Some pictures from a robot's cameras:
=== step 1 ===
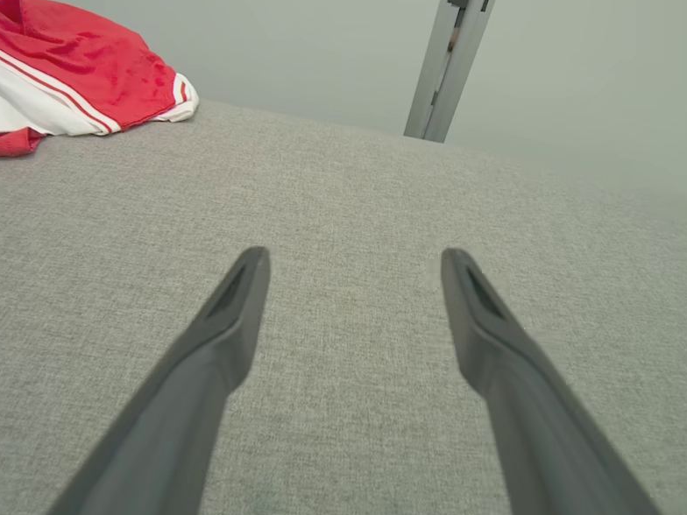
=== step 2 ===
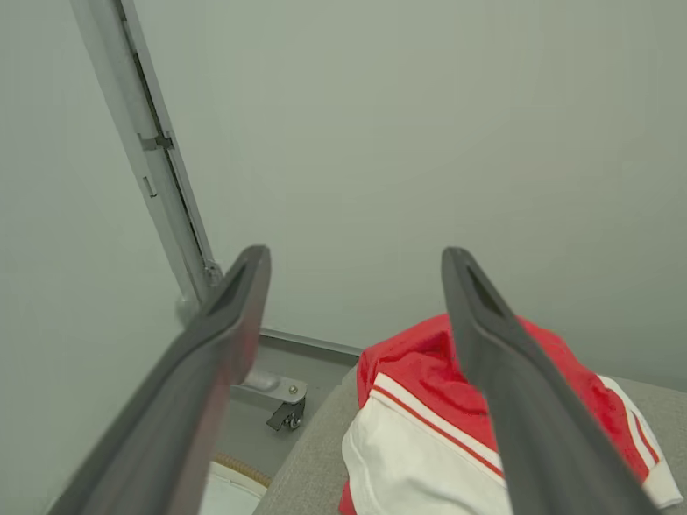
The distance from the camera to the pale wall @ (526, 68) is 47.4 cm.
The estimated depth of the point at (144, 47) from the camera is 66.2 cm.
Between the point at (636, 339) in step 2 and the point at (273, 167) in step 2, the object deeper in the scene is the point at (273, 167) in step 2.
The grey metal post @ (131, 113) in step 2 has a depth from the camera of 62.0 cm.
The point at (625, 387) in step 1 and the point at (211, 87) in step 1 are 68.2 cm apart.
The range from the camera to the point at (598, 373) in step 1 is 22.3 cm.
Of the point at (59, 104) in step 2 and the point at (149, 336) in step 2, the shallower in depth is the point at (59, 104) in step 2.
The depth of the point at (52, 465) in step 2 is 56.3 cm.
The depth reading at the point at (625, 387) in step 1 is 22.0 cm.
